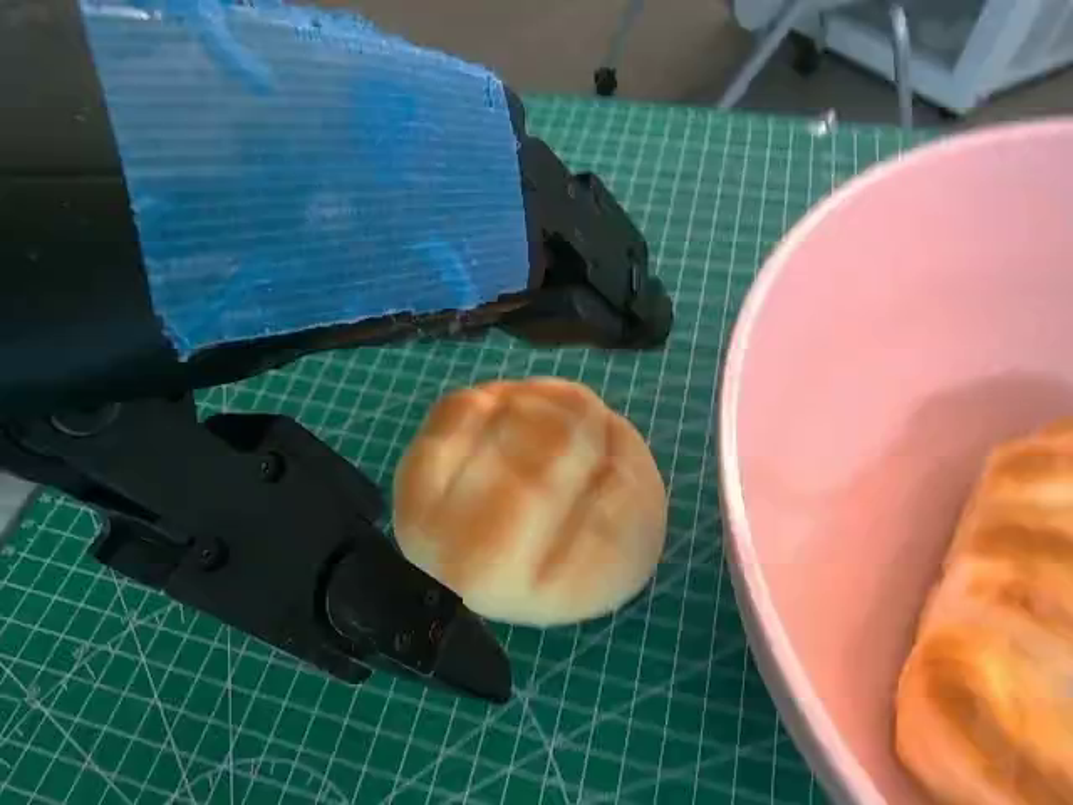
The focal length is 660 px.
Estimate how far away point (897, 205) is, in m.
0.161
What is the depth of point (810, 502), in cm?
18.6
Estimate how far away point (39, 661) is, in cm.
19.8
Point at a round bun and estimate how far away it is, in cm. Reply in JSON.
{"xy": [527, 498], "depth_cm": 16.7}
